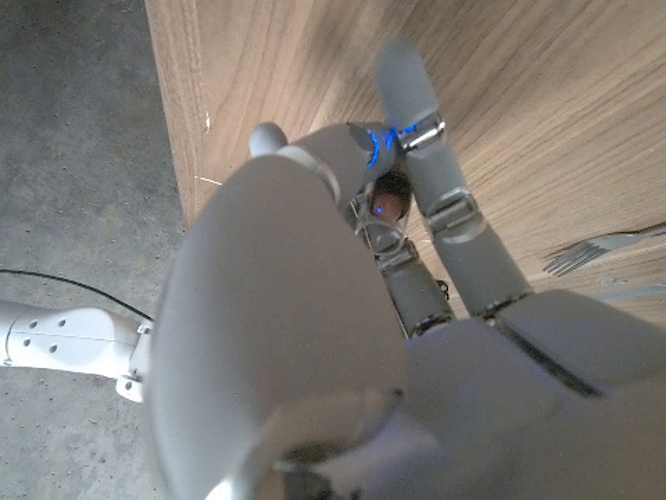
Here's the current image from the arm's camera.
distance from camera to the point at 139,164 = 77.9 centimetres
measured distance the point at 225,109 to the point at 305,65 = 7.4 centimetres
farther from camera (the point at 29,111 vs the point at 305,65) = the point at 29,111
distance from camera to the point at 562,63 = 15.6 centimetres
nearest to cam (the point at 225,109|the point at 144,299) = the point at 225,109
